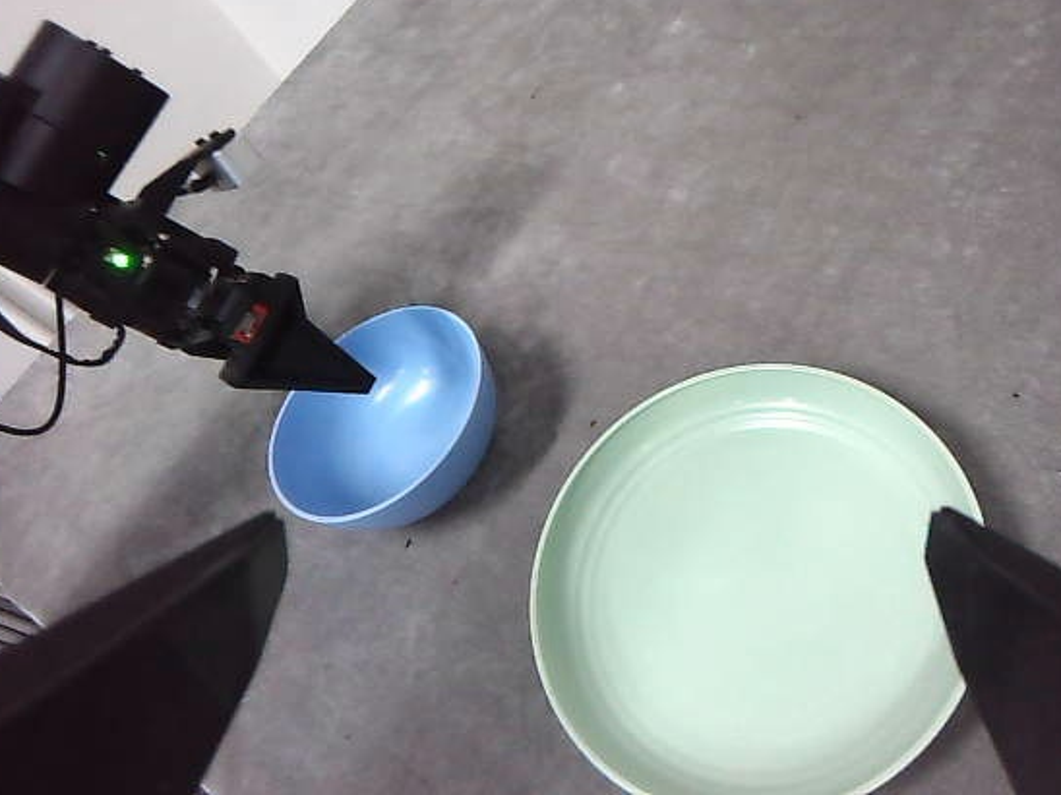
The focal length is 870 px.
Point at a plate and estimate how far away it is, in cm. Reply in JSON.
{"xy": [738, 635], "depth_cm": 37.4}
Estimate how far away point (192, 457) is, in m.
0.592
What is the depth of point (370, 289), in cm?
62.4
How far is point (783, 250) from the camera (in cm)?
49.1
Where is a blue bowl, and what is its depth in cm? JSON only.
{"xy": [378, 457], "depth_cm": 51.0}
